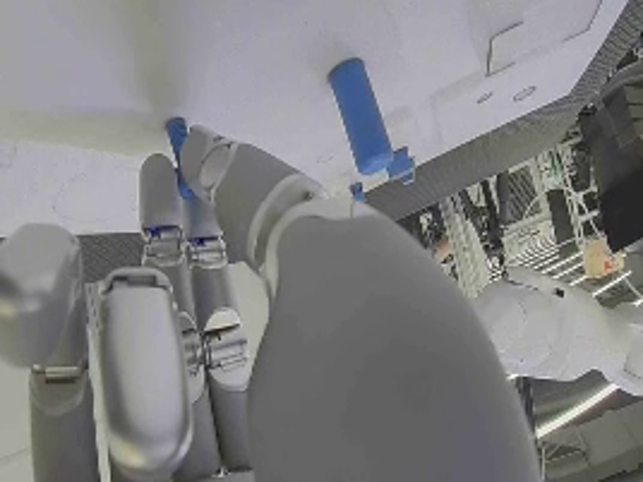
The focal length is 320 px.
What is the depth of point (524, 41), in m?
0.12
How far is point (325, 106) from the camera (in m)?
0.17
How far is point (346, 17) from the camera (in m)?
0.11
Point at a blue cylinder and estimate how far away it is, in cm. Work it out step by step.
Position in the image: (353, 92)
Endpoints: (343, 63), (379, 170)
Span in the image = sqrt((379 - 343)^2 + (170 - 63)^2) = 113 px
Physical span: about 4.1 cm
Distance from the camera = focal length * physical span / span in the image = 320 * 4.1 / 113 = 11.6 cm
